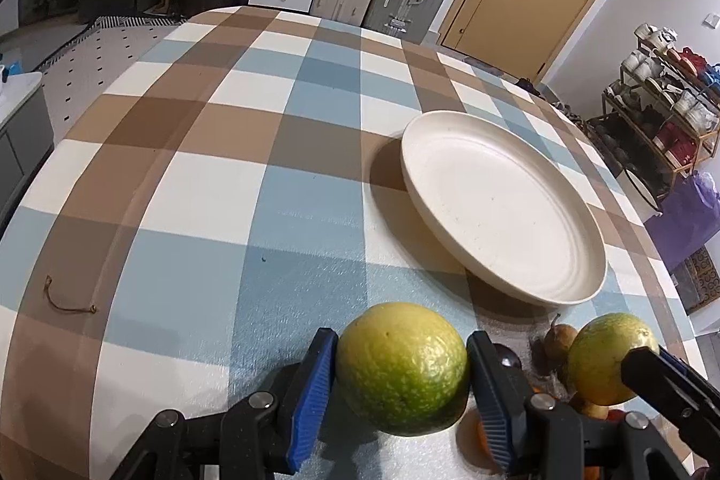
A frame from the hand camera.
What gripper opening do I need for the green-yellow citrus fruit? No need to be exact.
Just about 0.04m.
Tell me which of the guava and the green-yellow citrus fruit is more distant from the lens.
I think the guava.
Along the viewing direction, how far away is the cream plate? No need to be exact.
0.26m from the camera.
